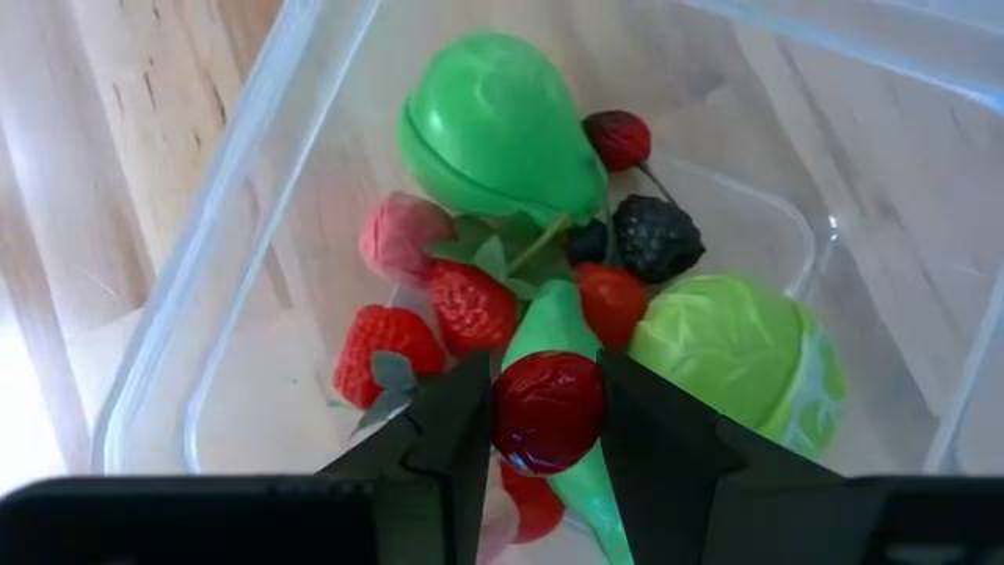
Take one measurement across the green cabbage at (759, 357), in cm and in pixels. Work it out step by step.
Physical size ~ 5.0 cm
Endpoints: (653, 300), (840, 401)
Size in pixels = sqrt((840 - 653)**2 + (401 - 300)**2) = 213 px
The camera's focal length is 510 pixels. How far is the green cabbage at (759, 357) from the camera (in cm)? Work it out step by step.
Distance from the camera = focal length * physical size / size in pixels = 510 * 5.0 / 213 = 12.0 cm
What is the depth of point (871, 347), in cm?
15.3
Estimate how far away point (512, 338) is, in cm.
12.3
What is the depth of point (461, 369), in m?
0.093
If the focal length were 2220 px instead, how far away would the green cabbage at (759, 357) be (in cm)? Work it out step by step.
Distance from the camera = focal length * physical size / size in pixels = 2220 * 5.0 / 213 = 52.1 cm
